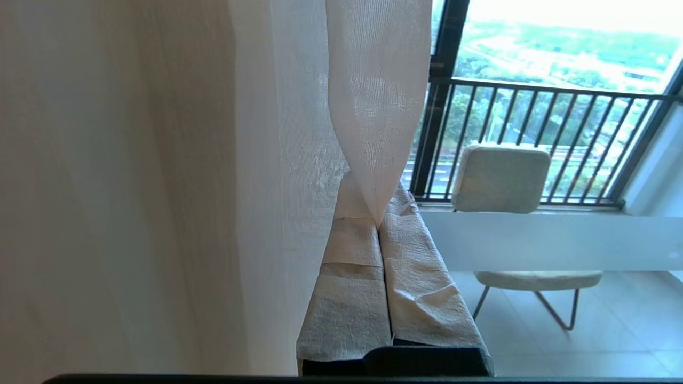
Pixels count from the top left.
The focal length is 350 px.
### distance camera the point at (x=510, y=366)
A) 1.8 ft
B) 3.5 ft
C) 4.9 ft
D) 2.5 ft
C

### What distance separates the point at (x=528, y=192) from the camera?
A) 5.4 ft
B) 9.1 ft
A

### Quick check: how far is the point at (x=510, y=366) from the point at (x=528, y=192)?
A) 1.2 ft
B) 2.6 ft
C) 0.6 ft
B

